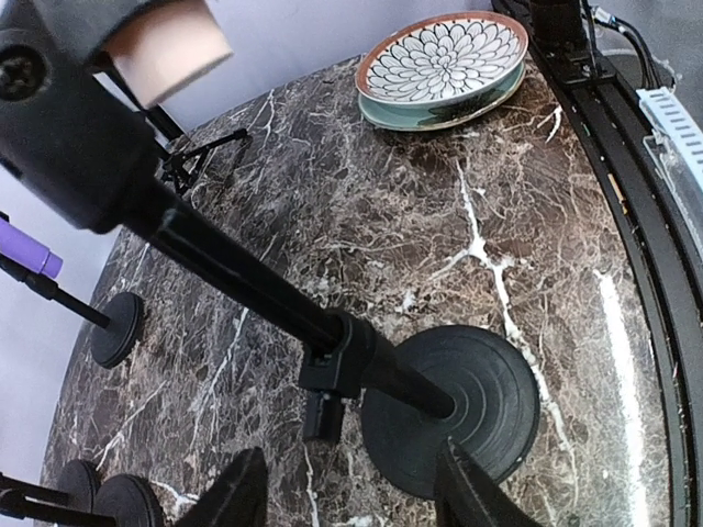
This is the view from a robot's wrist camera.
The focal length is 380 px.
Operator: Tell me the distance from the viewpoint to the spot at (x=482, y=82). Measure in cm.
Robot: roughly 34.7 centimeters
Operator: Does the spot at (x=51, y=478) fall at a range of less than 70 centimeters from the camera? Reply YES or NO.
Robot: YES
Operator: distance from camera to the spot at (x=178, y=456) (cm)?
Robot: roughly 29.4 centimeters
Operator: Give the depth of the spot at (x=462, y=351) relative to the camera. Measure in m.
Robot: roughly 0.226 meters
